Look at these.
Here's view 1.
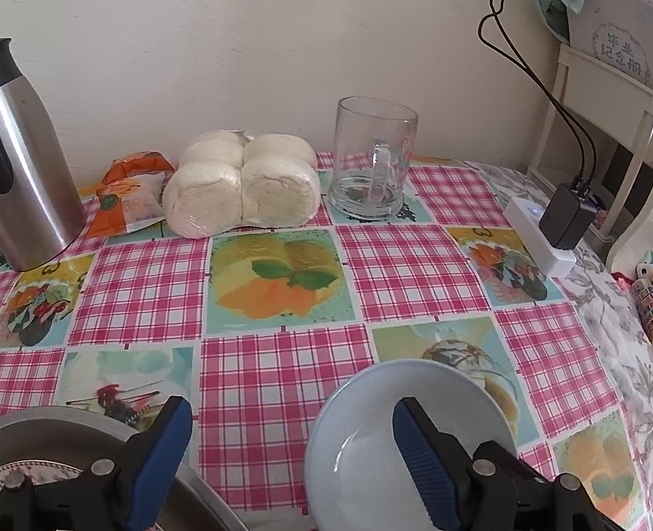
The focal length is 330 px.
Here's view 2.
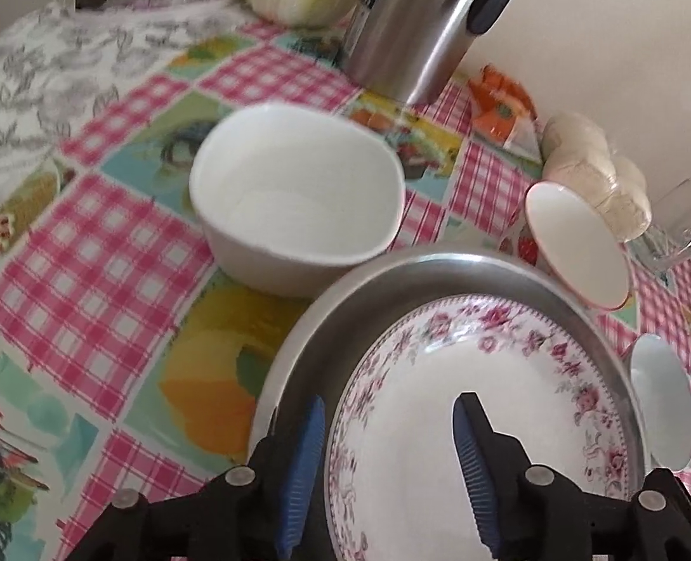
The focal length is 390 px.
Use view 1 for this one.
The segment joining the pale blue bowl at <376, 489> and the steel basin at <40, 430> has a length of 7 inches.
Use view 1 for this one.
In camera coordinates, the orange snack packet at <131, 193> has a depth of 12 inches.
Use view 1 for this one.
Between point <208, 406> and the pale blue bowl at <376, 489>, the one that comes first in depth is the pale blue bowl at <376, 489>.
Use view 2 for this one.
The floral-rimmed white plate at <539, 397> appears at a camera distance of 8 inches.
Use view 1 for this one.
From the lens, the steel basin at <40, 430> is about 4 inches away.
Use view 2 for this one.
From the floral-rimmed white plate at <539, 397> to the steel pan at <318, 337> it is 5 inches.
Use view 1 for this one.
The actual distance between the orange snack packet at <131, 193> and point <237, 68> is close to 9 inches.
